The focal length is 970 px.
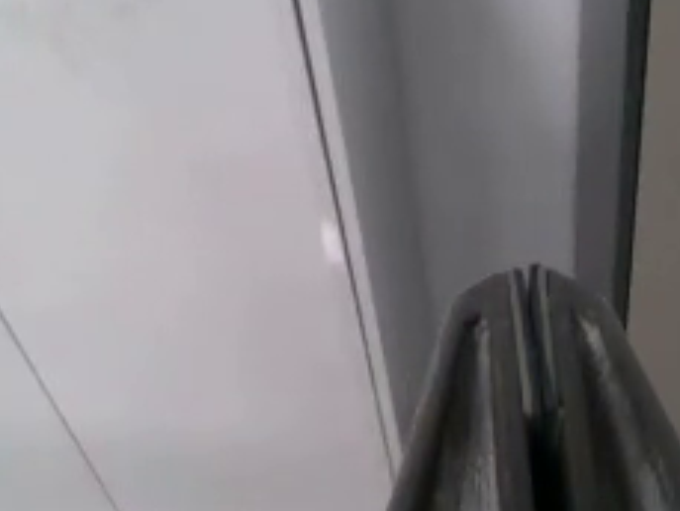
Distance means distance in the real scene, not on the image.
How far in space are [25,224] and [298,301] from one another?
0.639 feet

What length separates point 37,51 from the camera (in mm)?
615

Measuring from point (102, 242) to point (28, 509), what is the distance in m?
0.38

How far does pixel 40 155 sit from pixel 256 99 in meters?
0.15

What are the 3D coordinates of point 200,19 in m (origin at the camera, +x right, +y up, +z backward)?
(-0.076, 0.133, -0.586)

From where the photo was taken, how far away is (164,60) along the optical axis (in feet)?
2.00

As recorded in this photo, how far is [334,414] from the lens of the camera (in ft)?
2.68

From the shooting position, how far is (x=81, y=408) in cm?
84.5

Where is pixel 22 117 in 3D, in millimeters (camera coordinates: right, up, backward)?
(-195, 84, -648)

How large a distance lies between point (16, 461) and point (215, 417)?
8.10 inches

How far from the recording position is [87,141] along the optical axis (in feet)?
2.15

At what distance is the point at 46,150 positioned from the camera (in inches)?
26.13

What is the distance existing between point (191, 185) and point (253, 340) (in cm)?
15.0

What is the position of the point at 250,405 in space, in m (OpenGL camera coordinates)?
(-0.072, -0.127, -0.824)

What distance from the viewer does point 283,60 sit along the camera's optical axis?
23.52 inches

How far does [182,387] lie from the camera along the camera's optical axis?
32.04 inches

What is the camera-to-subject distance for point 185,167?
66.0cm
